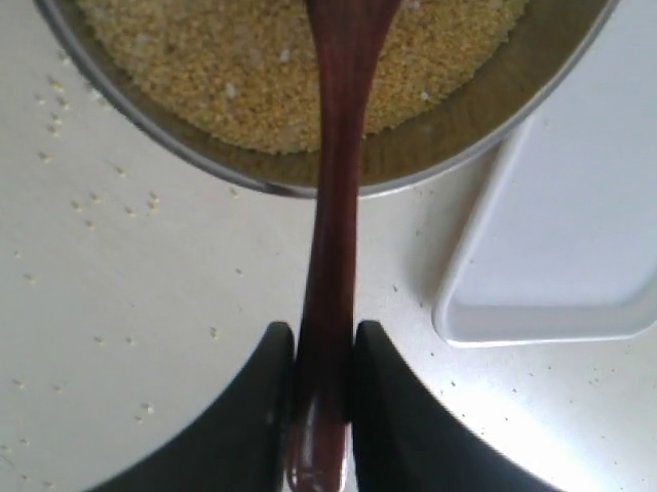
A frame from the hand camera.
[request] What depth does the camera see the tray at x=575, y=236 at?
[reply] 276 millimetres.
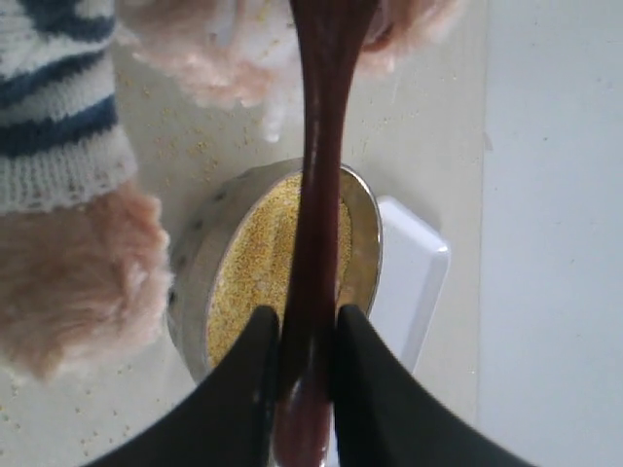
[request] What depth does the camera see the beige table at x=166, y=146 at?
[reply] 243 millimetres.
